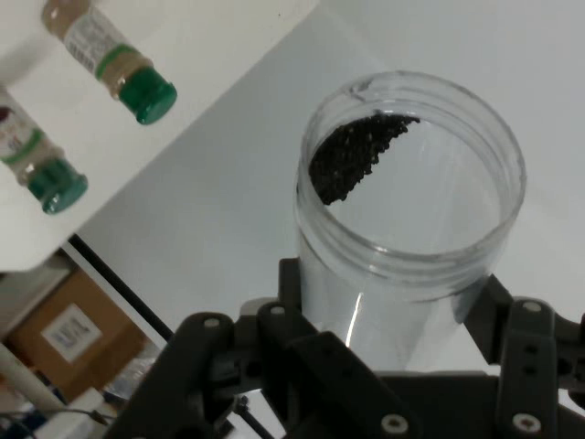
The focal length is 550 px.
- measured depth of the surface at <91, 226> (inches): 44.8
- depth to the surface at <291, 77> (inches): 39.4
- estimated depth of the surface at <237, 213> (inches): 42.5
